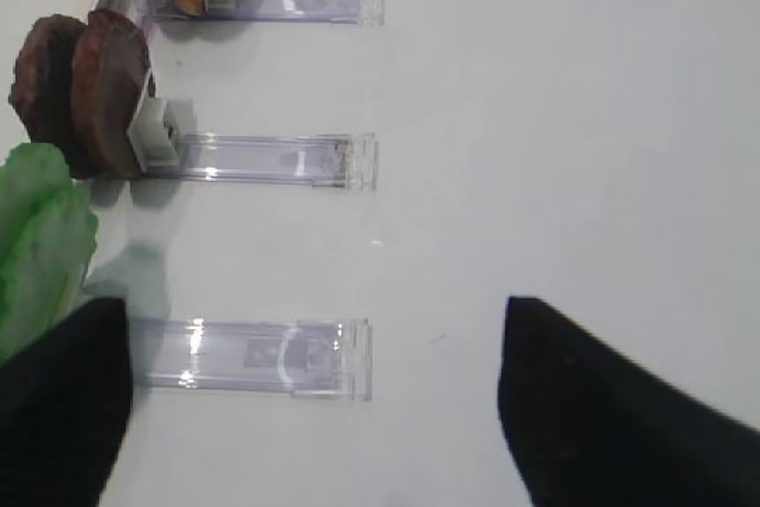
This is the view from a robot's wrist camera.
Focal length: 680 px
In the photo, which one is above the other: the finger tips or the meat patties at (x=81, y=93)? The meat patties at (x=81, y=93)
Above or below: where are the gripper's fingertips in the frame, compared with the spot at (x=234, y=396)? Above
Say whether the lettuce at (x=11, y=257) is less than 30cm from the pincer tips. Yes
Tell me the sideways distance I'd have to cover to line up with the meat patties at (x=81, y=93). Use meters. 0.085m left
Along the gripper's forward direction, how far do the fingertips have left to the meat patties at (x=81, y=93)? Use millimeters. 146mm
